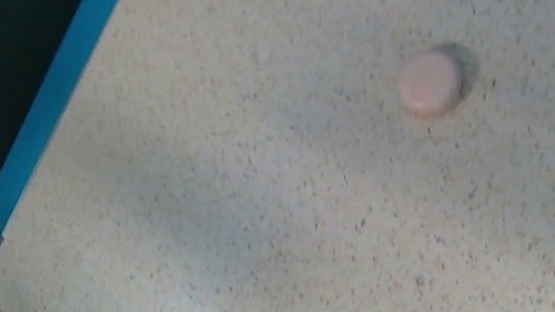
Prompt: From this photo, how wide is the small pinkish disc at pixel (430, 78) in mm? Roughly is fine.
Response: around 46mm

